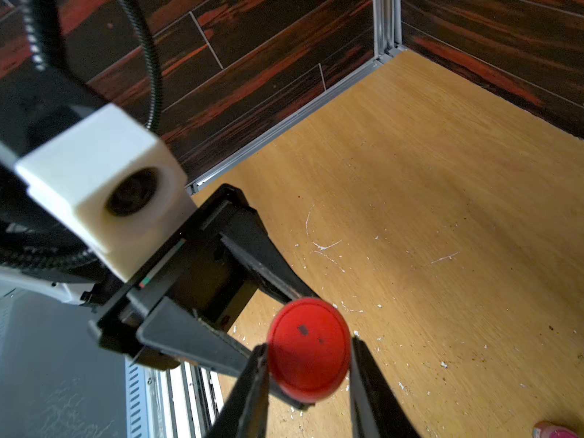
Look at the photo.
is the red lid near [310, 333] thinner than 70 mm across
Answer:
Yes.
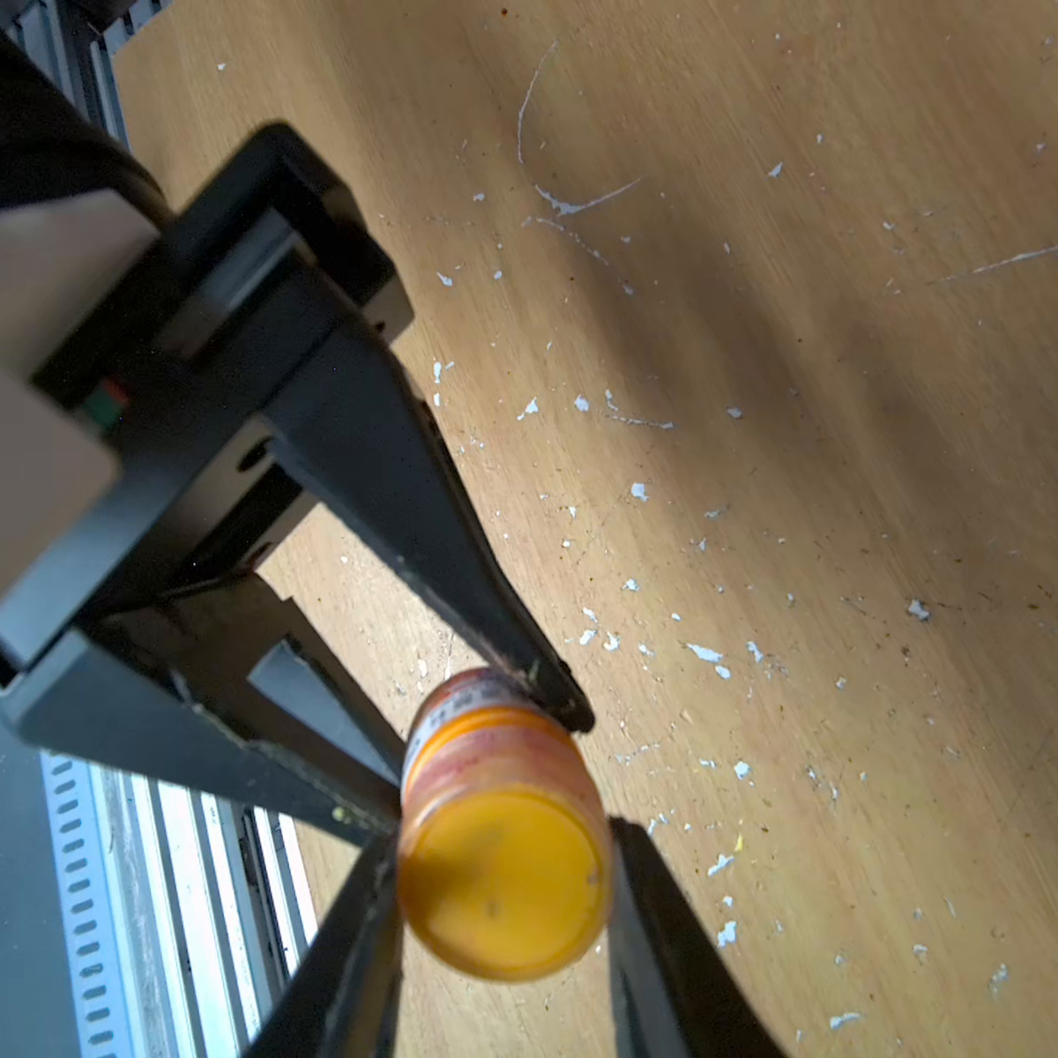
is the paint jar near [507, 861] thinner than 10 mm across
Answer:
No.
